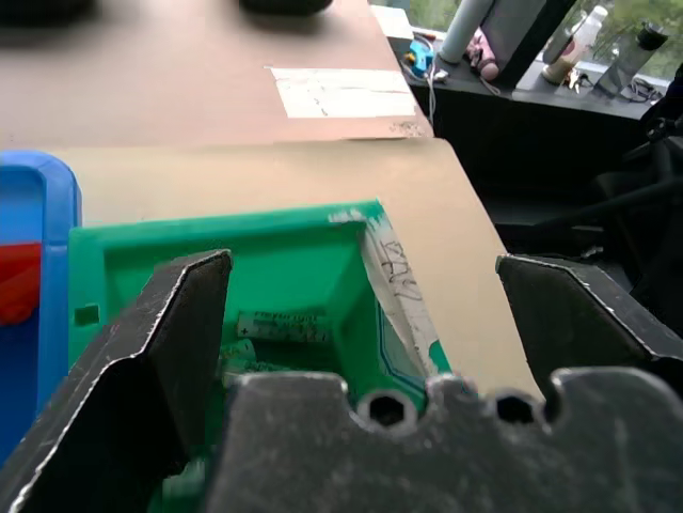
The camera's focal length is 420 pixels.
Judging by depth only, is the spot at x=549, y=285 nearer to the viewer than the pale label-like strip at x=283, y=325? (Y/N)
Y.

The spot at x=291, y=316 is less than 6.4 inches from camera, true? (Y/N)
N.

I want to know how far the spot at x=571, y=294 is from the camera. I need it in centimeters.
7.4

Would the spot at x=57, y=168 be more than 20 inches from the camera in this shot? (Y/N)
N.

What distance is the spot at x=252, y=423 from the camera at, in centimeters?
4.9

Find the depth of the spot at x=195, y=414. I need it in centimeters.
7.0

